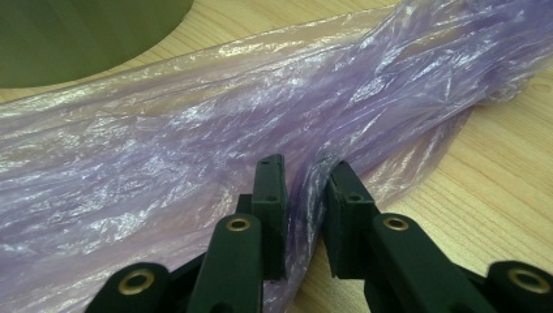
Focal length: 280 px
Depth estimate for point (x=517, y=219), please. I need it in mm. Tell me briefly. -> Estimated at 133mm.
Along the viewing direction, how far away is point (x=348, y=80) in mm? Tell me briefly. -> Around 150mm.
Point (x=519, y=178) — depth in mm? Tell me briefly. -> Roughly 128mm.
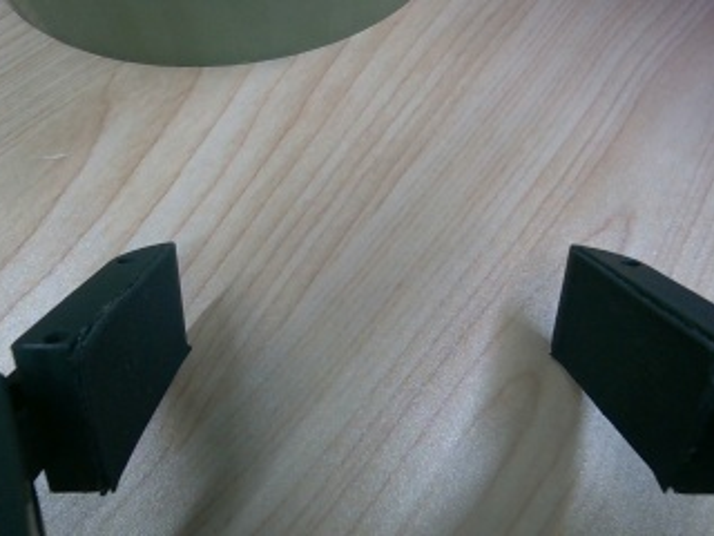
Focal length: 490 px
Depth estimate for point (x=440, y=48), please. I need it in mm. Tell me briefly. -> Estimated at 142mm.
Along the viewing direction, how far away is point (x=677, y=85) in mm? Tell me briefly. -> Around 140mm.
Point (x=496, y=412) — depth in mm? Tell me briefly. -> Roughly 97mm.
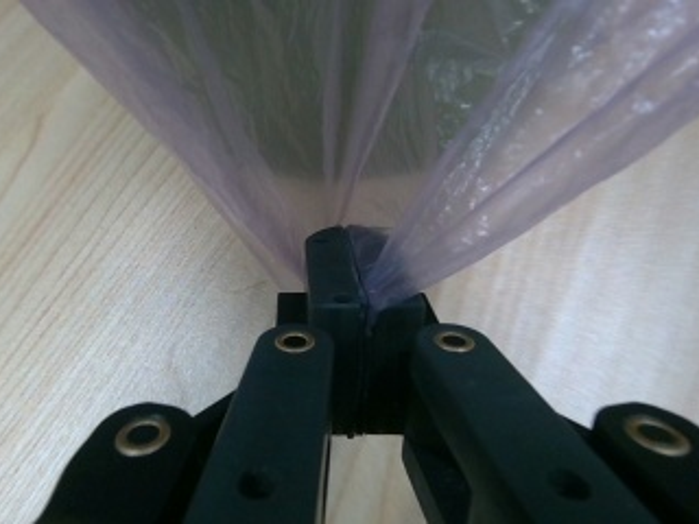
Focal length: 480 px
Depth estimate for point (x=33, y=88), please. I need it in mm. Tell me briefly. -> Estimated at 168mm.
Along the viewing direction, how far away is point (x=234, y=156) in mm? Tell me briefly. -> Around 137mm.
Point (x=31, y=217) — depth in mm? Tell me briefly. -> Roughly 143mm.
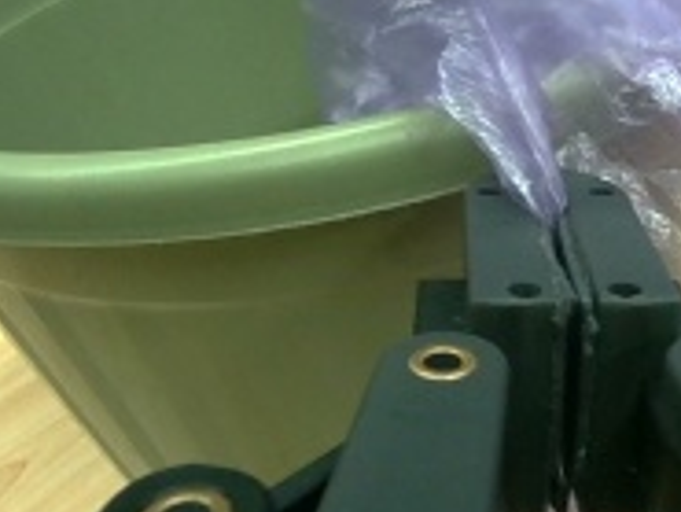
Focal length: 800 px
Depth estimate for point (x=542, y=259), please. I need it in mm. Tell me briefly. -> Estimated at 84mm.
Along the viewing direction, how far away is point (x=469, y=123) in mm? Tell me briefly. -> Around 95mm.
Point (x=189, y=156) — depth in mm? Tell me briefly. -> Roughly 101mm.
